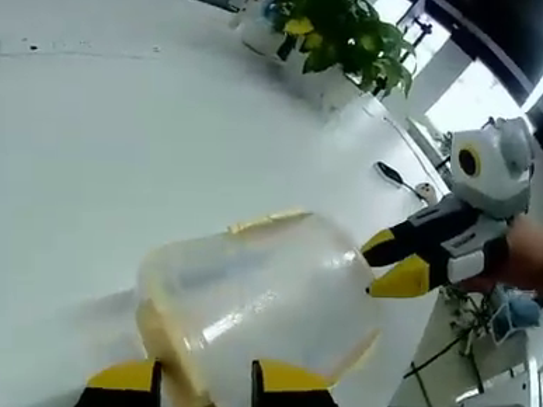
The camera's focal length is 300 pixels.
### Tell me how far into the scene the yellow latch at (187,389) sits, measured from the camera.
Roughly 4.1 in.

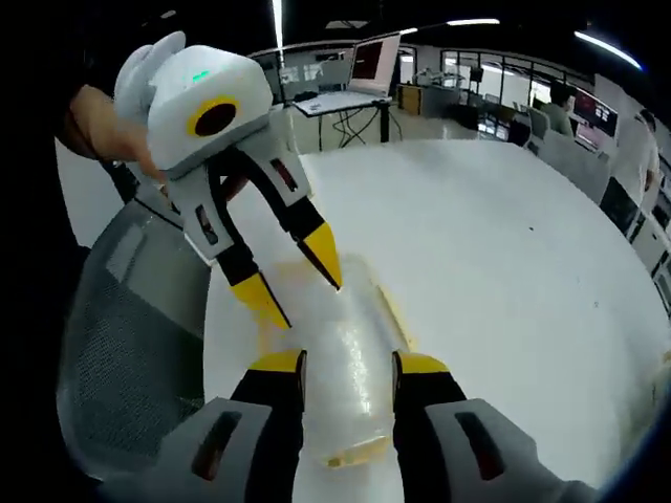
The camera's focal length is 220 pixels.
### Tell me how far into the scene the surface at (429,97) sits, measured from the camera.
Roughly 140.6 in.

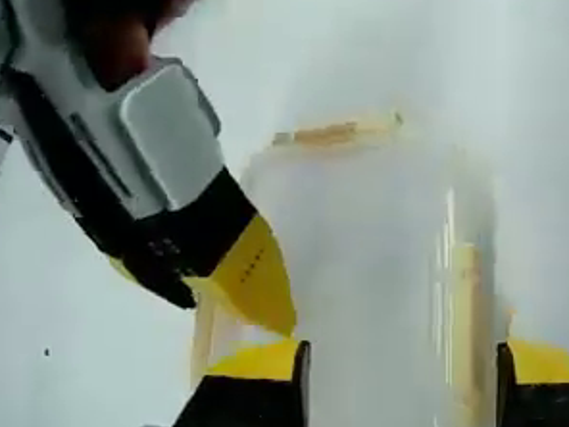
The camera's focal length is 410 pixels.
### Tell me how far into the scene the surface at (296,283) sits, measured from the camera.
Roughly 9.9 in.

